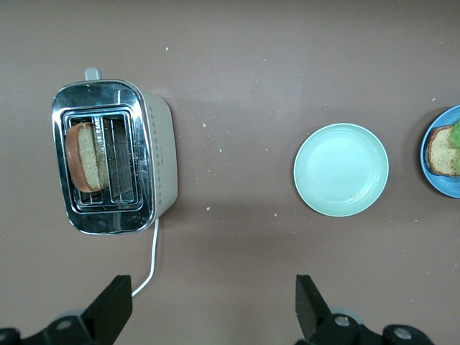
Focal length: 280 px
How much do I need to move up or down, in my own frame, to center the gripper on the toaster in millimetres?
Approximately 71 mm up.
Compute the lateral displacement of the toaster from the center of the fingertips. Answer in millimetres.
I'd say 187 mm left.
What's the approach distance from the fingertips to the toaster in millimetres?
Close to 313 mm.
